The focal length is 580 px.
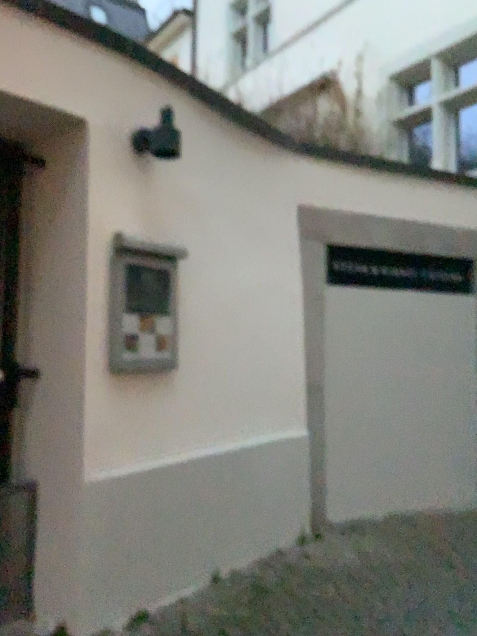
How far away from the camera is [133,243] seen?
2.53 metres

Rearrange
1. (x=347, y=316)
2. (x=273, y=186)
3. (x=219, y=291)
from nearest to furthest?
(x=219, y=291) → (x=273, y=186) → (x=347, y=316)

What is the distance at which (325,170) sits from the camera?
3938mm

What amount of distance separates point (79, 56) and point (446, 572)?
125 inches

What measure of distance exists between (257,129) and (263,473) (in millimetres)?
2031

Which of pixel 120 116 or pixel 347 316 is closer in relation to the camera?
pixel 120 116

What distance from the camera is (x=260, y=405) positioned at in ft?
11.0

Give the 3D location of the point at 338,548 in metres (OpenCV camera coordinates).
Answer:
(0.59, 1.36, 3.49)

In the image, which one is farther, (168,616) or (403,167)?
(403,167)

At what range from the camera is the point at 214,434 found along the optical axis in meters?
3.01

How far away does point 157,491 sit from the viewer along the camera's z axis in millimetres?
2616

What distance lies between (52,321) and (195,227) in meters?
0.87

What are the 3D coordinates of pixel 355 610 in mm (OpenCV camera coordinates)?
(541, 1357, 2758)

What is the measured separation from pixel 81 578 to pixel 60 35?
219 cm

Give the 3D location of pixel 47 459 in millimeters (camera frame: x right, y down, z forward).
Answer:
(-828, 611, 2542)

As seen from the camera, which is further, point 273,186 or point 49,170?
point 273,186

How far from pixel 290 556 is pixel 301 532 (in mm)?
266

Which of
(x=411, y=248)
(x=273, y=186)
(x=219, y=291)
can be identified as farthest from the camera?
(x=411, y=248)

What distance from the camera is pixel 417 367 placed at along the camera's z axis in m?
4.29

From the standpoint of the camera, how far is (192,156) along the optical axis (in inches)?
118

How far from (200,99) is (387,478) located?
2.80m

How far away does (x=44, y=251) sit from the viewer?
263cm

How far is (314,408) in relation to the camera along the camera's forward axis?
3.80 meters
